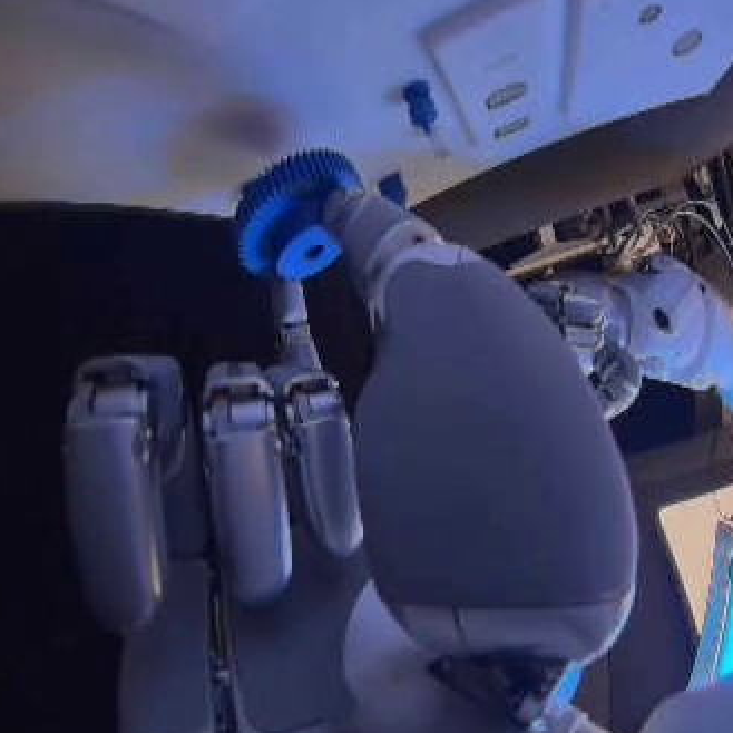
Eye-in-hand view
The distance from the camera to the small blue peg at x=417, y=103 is 12.0 centimeters.
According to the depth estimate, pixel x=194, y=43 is 6.6 centimeters from the camera.
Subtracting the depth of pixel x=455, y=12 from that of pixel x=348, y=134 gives 6.9 centimeters.
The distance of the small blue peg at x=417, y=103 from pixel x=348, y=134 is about 4.4 centimeters.
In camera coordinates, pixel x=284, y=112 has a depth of 11.6 centimeters.
